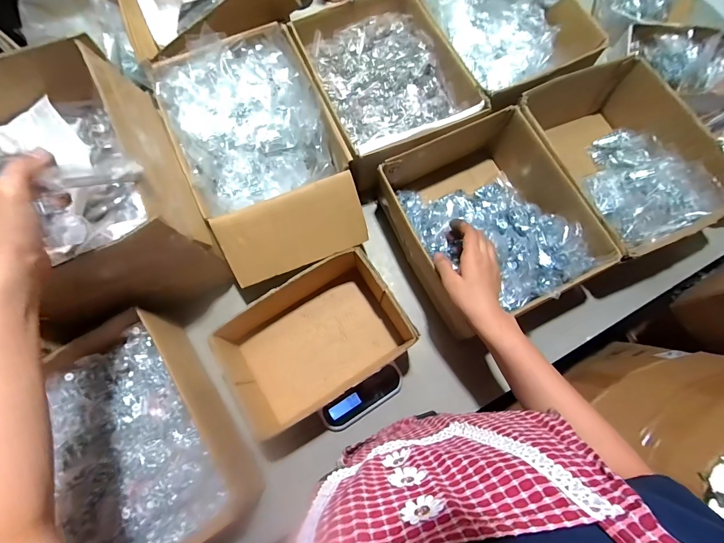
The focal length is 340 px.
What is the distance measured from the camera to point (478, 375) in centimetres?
56.9

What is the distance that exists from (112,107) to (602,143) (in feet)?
2.71

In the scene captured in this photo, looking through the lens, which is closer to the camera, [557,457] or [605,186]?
[557,457]

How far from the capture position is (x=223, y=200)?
2.000 feet

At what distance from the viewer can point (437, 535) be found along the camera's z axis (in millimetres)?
207

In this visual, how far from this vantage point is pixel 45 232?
337 millimetres

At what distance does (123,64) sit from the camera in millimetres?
663

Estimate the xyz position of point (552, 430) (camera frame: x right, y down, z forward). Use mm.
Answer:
(163, 136, 292)

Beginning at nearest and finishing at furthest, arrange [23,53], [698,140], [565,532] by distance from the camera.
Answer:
[565,532] < [23,53] < [698,140]

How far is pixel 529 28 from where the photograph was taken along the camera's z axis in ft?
2.23

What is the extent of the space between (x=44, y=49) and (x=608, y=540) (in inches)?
30.51

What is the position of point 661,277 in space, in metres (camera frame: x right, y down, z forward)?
(0.536, 0.011, 0.611)

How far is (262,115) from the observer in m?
0.60

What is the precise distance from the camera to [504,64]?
0.67m

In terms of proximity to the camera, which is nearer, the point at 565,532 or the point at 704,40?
the point at 565,532

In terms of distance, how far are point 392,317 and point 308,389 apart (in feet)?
0.56

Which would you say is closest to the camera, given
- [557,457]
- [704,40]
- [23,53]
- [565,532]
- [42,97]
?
[565,532]

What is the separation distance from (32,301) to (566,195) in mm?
696

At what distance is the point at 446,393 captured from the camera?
57.1 cm

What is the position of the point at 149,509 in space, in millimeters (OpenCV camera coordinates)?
(-285, 319, 457)

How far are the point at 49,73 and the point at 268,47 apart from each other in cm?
32.9

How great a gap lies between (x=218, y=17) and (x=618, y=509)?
79.7 centimetres

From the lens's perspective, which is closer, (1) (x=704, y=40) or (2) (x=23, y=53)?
(2) (x=23, y=53)
